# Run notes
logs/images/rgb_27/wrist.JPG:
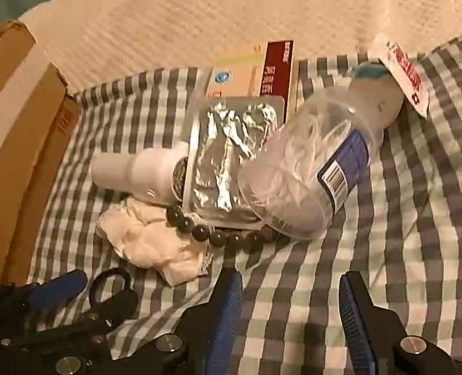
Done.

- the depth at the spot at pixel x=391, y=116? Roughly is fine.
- ~21 centimeters
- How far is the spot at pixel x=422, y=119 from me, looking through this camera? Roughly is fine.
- ~20 centimeters
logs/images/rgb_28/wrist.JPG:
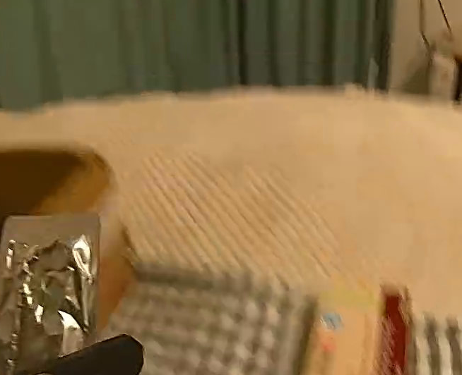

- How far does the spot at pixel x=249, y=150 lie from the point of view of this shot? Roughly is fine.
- ~51 centimeters
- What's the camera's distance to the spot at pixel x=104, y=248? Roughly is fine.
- ~34 centimeters
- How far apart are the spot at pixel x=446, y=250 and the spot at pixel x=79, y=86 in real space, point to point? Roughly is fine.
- ~135 centimeters
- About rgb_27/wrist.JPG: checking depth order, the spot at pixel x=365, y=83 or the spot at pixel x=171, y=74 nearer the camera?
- The spot at pixel x=365, y=83
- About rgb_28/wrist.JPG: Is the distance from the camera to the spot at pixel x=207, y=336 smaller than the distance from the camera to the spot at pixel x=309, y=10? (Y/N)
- Y
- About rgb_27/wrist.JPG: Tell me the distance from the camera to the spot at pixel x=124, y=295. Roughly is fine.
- ~22 centimeters
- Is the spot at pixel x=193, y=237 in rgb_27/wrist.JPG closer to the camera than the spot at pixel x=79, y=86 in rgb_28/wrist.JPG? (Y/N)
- Y
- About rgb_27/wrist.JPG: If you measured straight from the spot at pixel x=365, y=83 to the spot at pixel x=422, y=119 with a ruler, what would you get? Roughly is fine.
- ~5 centimeters
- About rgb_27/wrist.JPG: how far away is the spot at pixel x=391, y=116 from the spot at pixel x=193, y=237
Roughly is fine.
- ~16 centimeters
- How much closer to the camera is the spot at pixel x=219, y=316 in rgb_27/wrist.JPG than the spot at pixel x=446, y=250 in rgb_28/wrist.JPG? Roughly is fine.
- 29 centimeters
